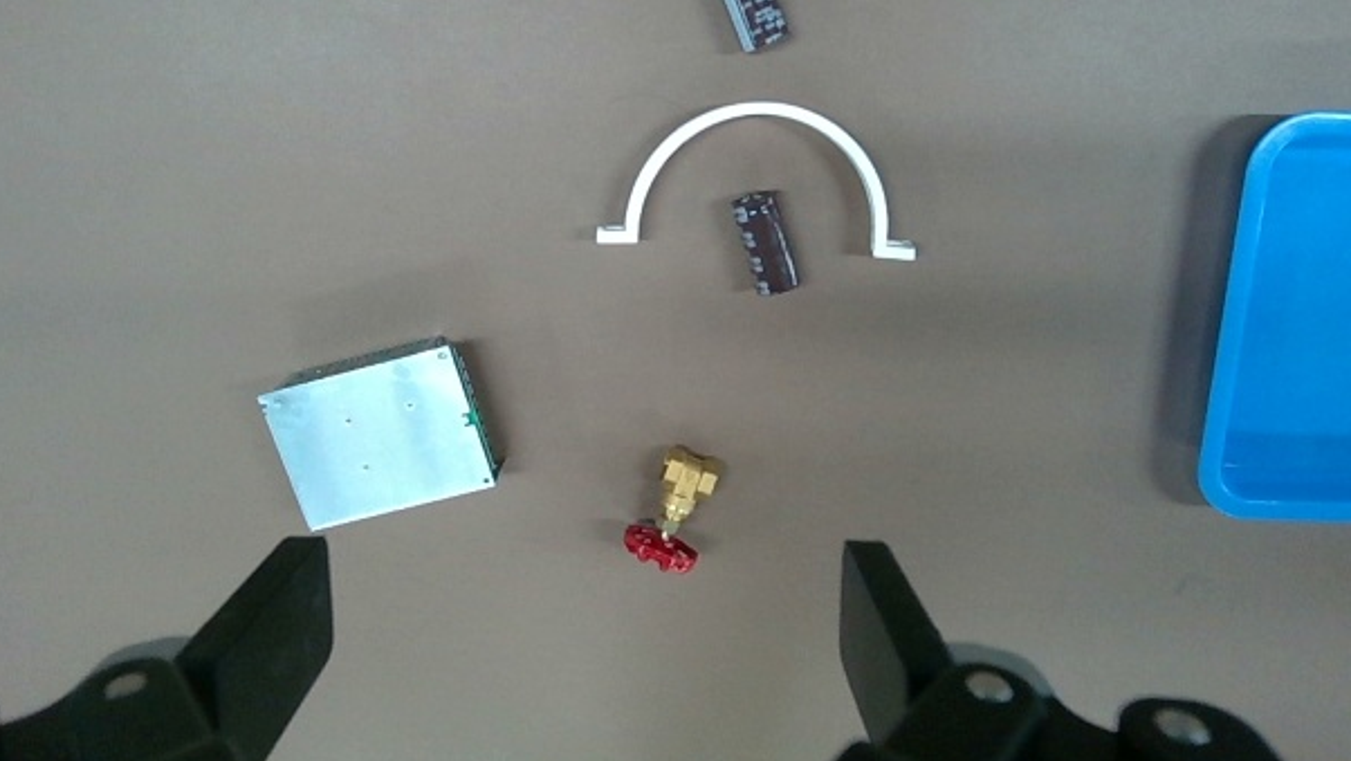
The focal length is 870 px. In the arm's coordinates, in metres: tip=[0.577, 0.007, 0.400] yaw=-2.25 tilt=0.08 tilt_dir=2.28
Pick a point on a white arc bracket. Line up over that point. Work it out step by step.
White arc bracket: at (611, 236)
Spot straight below the gripper: (633, 251)
Gap right in the picture ≈ -0.012 m
Gap up in the picture ≈ 0.013 m
Picture right, in the arm's axes = (cos(yaw), sin(yaw)) = (cos(-2.25), sin(-2.25)) = (-0.628, -0.778)
Picture up, in the arm's axes = (-sin(yaw), cos(yaw)) = (0.778, -0.628)
Move = gap right · picture right + gap up · picture up = -0.012 · (-0.628, -0.778) + 0.013 · (0.778, -0.628) = (0.018, 0.001) m
New position = tip + move = (0.577, 0.007) + (0.018, 0.001) = (0.595, 0.008) m
Distance to move = √(0.018² + 0.001²) = 0.018 m
Already lined up (within 0.02 m)? 0.018 < 0.02, so yes
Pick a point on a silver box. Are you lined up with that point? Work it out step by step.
Silver box: at (375, 429)
Spot straight below the gripper: (633, 251)
Gap right in the picture ≈ -0.166 m
Gap up in the picture ≈ -0.107 m
Picture right, in the arm's axes = (cos(yaw), sin(yaw)) = (cos(-2.25), sin(-2.25)) = (-0.628, -0.778)
Picture up, in the arm's axes = (-sin(yaw), cos(yaw)) = (0.778, -0.628)
Move = gap right · picture right + gap up · picture up = -0.166 · (-0.628, -0.778) + (-0.107) · (0.778, -0.628) = (0.021, 0.196) m
New position = tip + move = (0.577, 0.007) + (0.021, 0.196) = (0.598, 0.203) m
Distance to move = √(0.021² + 0.196²) = 0.197 m
Lined up (within 0.02 m)? 0.197 ≥ 0.02, so no
